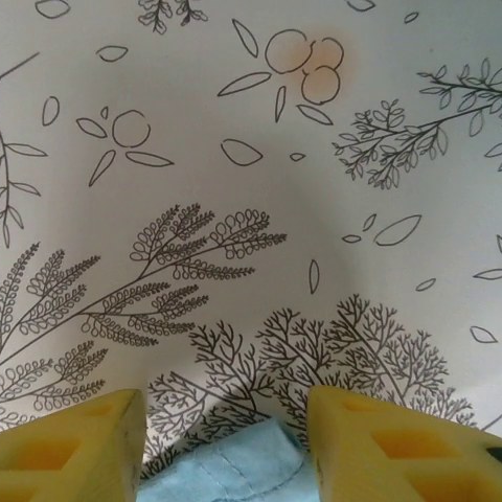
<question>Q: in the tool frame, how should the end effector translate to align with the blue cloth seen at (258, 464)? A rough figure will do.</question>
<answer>right: 7 mm, down: 10 mm</answer>
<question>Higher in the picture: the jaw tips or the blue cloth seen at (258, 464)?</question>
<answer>the jaw tips</answer>
